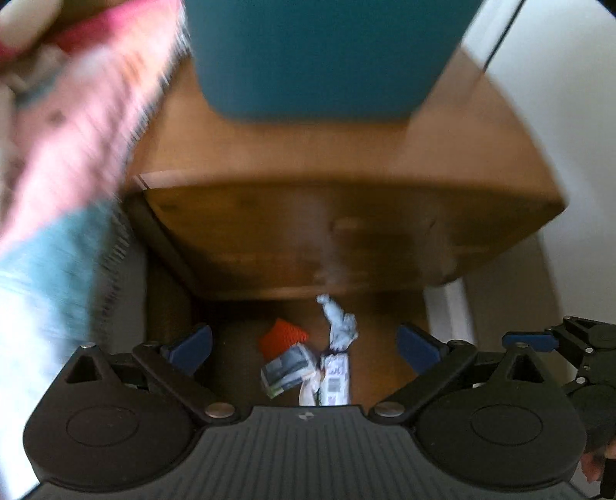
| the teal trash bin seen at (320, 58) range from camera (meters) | 0.142 |
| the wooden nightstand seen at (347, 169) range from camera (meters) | 0.195 |
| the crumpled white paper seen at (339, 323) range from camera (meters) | 0.599 |
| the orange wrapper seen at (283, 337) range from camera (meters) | 0.577 |
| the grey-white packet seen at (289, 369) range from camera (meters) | 0.526 |
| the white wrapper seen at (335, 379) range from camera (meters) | 0.542 |
